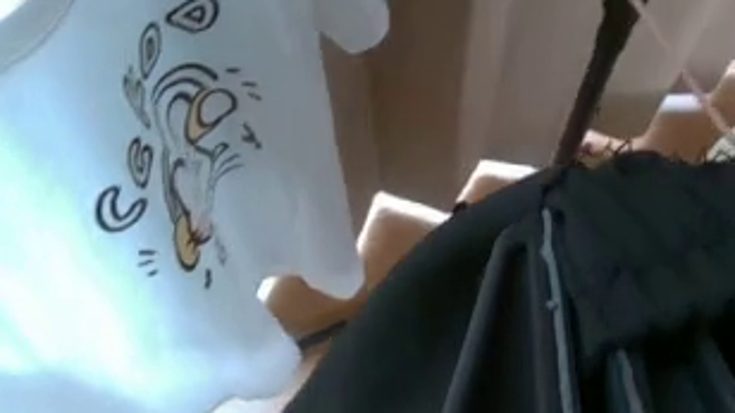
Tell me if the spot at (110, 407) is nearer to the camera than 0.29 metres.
no

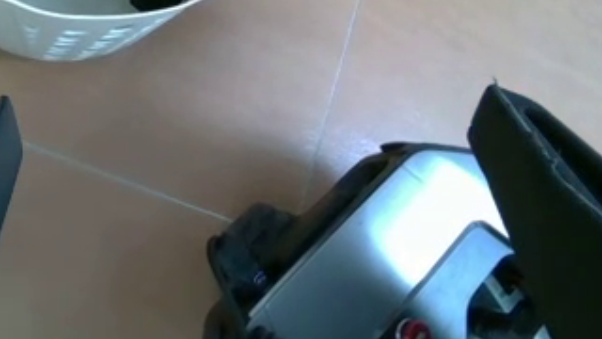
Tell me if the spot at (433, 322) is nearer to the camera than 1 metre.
yes

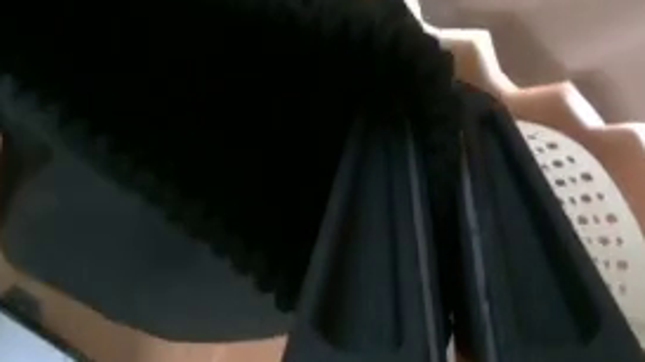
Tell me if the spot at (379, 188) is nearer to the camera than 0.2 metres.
yes

